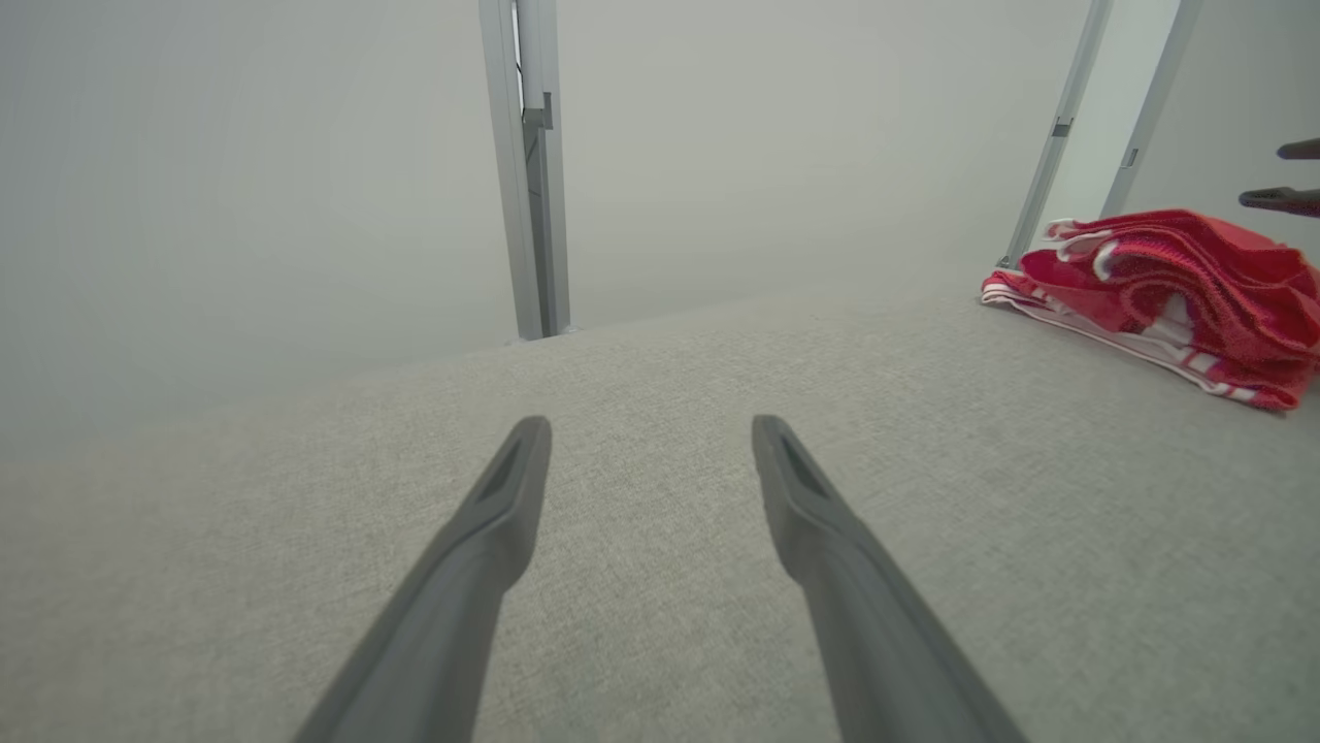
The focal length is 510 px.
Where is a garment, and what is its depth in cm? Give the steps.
Pixel: (1165, 289)
Edge pixels: (1139, 357), (1196, 212)
Span in pixels = sqrt((1196 - 1139)^2 + (357 - 212)^2) = 156 px
True span ≈ 8.7 cm
Depth = focal length * true span / span in pixels = 510 * 8.7 / 156 = 28.4 cm
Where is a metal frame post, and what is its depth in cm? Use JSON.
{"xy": [526, 207], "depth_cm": 56.2}
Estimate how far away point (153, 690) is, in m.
0.116
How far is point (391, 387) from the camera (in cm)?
26.0
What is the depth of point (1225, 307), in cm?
25.3
